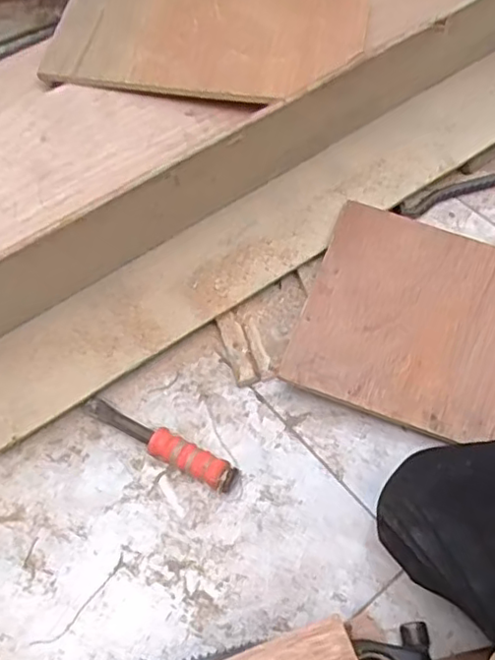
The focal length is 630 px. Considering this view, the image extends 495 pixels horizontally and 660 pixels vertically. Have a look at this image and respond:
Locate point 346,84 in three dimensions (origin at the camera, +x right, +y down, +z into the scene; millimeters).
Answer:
(110, -272, 719)

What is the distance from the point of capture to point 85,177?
773mm

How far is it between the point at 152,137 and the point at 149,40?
136 millimetres

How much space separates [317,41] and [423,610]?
70.5 centimetres

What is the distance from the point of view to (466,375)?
702 millimetres

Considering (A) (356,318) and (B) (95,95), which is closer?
(A) (356,318)

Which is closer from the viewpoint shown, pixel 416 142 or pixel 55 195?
pixel 55 195

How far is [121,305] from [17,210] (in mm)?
166

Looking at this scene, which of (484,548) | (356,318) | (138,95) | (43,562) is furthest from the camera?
(138,95)

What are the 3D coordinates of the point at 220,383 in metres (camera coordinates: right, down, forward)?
(-0.032, 0.064, 0.756)

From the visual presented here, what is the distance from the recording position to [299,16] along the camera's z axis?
2.807ft

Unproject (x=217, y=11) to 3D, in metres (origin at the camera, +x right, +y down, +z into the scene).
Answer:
(-0.038, -0.416, 0.857)

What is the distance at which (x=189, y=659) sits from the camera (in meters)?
0.59

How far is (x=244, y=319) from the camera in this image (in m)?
0.79

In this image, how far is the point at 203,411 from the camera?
737 mm

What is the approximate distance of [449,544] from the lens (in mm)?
526

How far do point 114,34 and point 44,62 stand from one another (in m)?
0.10

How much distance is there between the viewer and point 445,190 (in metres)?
0.87

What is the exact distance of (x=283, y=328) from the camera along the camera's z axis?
0.79 m

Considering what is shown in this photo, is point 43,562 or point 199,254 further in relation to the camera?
point 199,254

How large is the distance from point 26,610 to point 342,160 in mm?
640

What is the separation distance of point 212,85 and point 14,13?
1.862 feet

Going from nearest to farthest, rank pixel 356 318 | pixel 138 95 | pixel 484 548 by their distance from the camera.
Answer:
pixel 484 548, pixel 356 318, pixel 138 95
